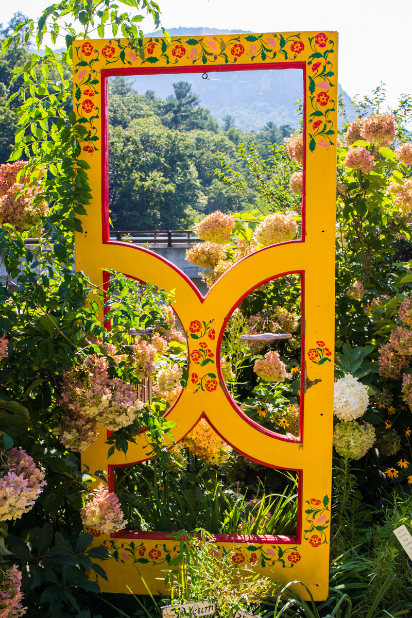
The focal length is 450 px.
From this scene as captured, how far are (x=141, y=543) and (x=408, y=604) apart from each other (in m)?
1.07

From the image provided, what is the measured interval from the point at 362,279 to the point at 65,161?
2111 mm

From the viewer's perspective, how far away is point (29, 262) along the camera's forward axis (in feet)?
4.96

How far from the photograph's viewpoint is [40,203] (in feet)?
5.51

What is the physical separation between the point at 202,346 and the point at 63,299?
0.57 m

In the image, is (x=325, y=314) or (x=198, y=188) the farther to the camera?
(x=198, y=188)

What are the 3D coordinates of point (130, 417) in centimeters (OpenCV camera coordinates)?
(-24, 34, 143)

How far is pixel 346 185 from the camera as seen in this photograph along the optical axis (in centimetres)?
300

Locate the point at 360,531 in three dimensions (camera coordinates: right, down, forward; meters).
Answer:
(0.76, 1.09, 2.21)

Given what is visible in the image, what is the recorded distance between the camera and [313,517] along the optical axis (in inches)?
69.8

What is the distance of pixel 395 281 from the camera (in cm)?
305

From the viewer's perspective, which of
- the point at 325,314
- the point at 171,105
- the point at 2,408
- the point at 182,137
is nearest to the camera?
the point at 2,408

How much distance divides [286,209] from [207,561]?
10.6ft

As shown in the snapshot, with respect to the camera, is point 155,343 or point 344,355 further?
point 344,355

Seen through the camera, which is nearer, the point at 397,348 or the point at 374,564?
the point at 374,564

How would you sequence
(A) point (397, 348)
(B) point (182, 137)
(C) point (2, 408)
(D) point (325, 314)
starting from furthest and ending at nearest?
(B) point (182, 137)
(A) point (397, 348)
(D) point (325, 314)
(C) point (2, 408)

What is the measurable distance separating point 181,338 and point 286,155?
3040 mm

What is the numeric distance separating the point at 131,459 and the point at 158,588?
20.9 inches

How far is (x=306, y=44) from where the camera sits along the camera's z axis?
1.63m

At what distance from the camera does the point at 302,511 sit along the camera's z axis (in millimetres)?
1770

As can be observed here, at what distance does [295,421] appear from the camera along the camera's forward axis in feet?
7.87

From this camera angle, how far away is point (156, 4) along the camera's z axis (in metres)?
1.59

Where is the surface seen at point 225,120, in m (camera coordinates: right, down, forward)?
(2.56, -24.27, 58.25)
